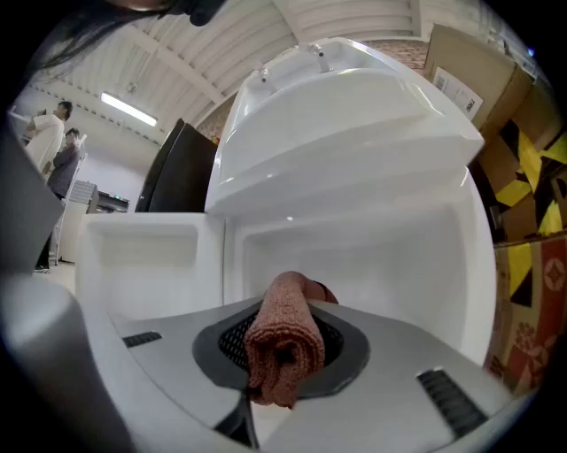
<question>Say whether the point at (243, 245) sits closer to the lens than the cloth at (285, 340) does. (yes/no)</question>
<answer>no</answer>
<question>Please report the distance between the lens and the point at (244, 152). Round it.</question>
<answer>12 cm</answer>
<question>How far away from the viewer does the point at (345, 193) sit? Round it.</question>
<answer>11 cm</answer>
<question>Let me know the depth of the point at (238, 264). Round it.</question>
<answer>16 cm</answer>
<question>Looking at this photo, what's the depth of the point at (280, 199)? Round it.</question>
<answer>13 cm</answer>
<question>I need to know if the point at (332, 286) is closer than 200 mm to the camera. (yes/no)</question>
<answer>no</answer>
